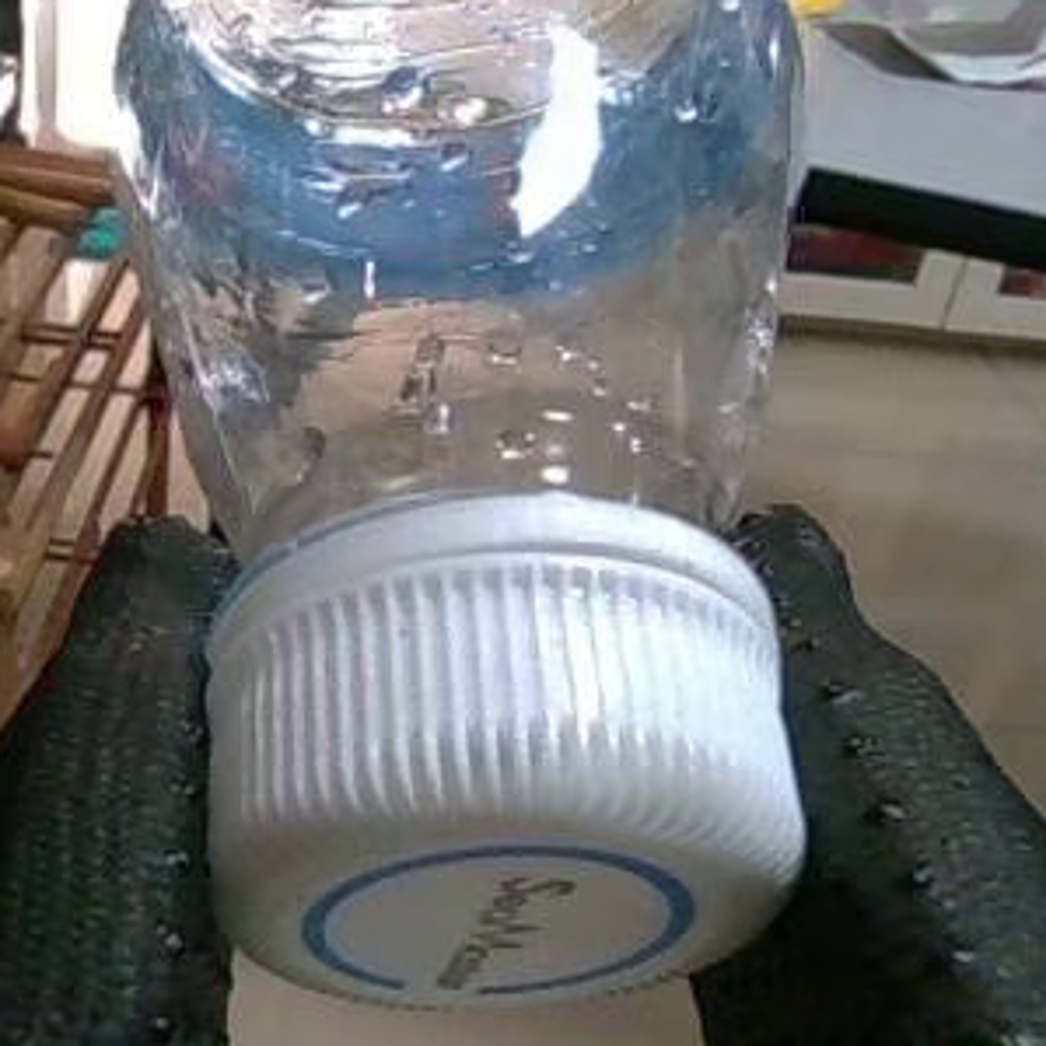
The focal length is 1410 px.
[request] How far does the camera sit from the ribbed white plastic cap? Use centimetres. Number only.
[reply] 6.2
[request] Would you mind estimating how wide the ribbed white plastic cap is? Use centimetres. Number only.
[reply] 2.8
